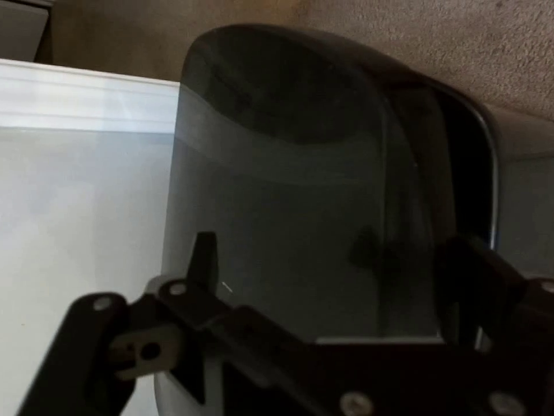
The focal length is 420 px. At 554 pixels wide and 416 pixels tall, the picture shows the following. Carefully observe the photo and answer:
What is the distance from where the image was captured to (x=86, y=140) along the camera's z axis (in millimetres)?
430

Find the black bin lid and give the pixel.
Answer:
[276, 173]

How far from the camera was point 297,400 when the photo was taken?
0.238ft

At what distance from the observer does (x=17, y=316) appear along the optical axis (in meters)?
0.413

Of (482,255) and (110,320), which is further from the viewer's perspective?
(482,255)

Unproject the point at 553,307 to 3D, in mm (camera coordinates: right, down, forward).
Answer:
(70, 25, 112)

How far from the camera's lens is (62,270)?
436mm

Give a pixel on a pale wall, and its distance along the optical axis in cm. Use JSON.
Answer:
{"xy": [21, 231], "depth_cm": 40.2}

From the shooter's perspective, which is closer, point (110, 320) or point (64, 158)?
point (110, 320)

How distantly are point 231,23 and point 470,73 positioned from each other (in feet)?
2.169

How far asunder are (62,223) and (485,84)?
676 millimetres

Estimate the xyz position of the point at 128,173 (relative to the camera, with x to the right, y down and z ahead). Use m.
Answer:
(-0.167, -0.039, 0.470)

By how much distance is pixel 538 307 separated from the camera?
11.2 centimetres

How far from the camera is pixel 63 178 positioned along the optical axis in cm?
42.1

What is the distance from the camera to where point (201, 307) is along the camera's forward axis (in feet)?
0.346

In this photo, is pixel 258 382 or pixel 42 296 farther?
pixel 42 296

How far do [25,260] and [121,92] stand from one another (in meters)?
0.200

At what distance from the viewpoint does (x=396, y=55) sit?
32.47 inches
